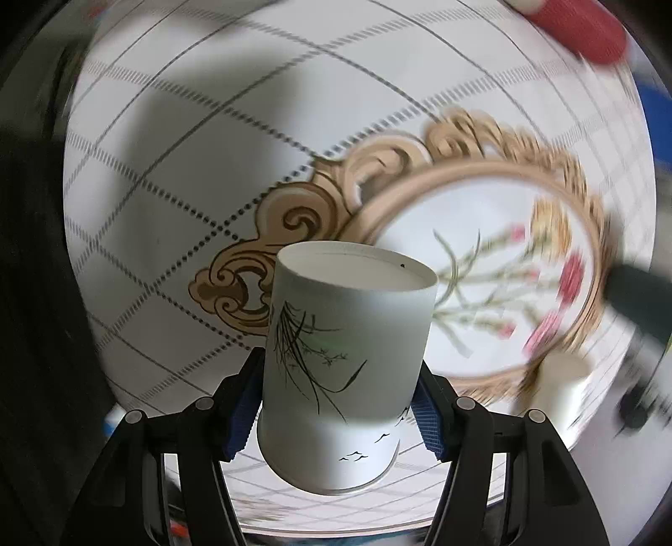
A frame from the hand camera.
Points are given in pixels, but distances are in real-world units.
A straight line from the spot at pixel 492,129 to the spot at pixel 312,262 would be 5.3 in long.
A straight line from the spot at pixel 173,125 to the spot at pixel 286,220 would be 3.5 in long.
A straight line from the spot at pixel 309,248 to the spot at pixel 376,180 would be 2.2 in long.
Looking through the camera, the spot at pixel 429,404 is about 3.0 in away.
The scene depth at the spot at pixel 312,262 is 3.2 in.
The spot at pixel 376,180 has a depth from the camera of 4.8 in.
